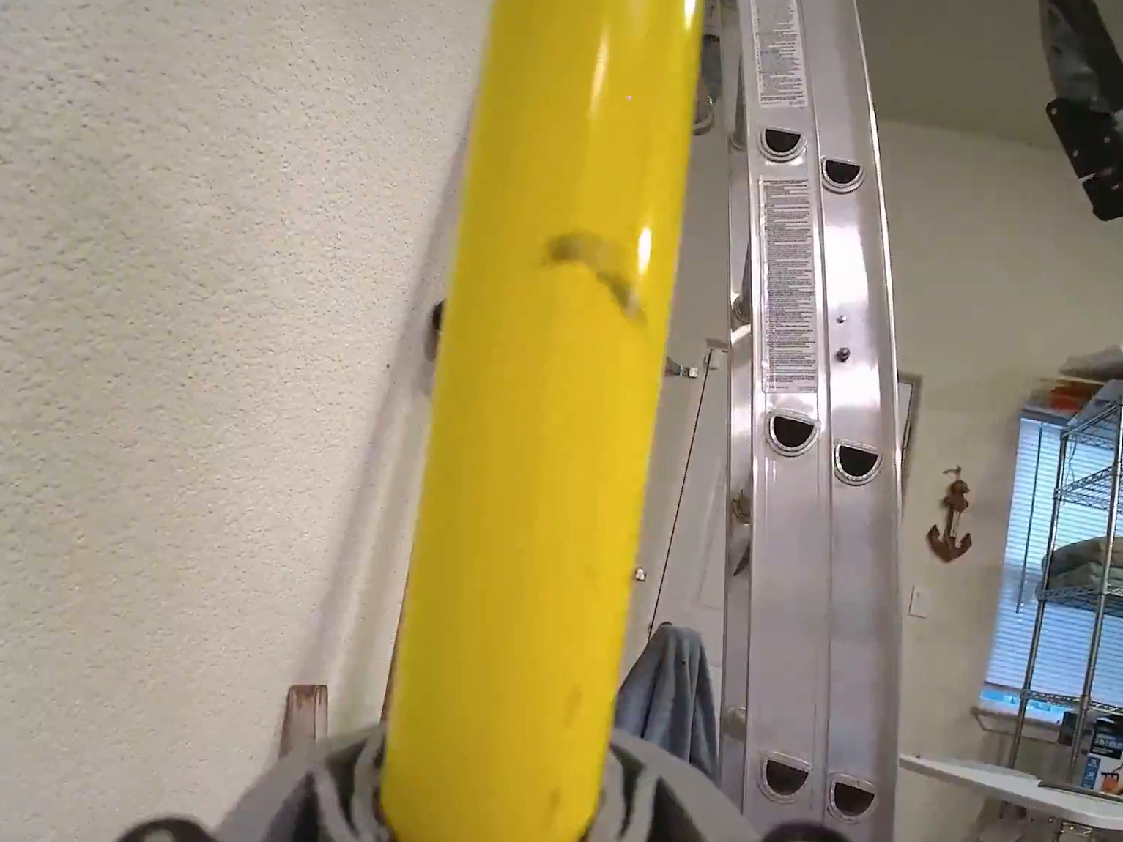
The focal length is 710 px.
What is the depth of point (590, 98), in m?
0.08
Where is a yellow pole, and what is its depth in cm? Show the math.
Position in the image: (546, 389)
Edges: (435, 390), (652, 420)
Apparent size = sqrt((652 - 435)^2 + (420 - 390)^2) = 219 px
Physical size: about 2.7 cm
Depth = focal length * physical size / apparent size = 710 * 2.7 / 219 = 8.8 cm
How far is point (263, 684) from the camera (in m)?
0.40
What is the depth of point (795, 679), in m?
0.62
